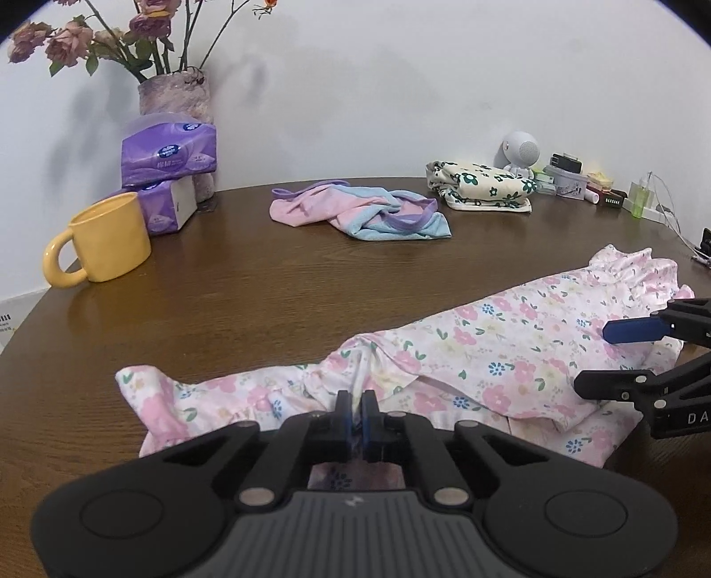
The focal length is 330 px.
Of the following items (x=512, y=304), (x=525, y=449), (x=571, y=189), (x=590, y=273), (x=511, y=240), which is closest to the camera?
(x=525, y=449)

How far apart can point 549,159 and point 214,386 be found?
34.49 inches

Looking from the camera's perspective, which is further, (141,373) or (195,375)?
(195,375)

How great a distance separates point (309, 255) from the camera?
326 millimetres

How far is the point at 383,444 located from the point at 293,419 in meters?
0.03

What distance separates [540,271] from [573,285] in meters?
0.06

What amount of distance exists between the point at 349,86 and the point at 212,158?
1.060 ft

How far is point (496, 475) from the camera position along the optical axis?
6.5cm

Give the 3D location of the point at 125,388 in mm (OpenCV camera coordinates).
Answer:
(-109, 31, 127)

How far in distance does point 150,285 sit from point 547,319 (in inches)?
14.29

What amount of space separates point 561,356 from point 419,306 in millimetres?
115

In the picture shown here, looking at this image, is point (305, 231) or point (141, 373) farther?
point (305, 231)

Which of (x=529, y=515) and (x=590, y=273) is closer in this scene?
(x=529, y=515)

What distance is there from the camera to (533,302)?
242mm

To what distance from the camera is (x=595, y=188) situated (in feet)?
2.07

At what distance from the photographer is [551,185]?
0.62 metres

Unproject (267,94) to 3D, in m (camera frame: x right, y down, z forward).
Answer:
(-0.166, -0.428, 0.499)

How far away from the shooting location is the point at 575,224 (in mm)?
466

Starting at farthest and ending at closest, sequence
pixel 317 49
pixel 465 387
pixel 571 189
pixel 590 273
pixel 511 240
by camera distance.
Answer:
1. pixel 571 189
2. pixel 317 49
3. pixel 511 240
4. pixel 590 273
5. pixel 465 387

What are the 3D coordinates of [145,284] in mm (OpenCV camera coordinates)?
(-215, -39, 288)

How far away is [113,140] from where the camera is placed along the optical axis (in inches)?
18.25

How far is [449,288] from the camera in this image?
0.28 meters

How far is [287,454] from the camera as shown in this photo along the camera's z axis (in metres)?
0.07
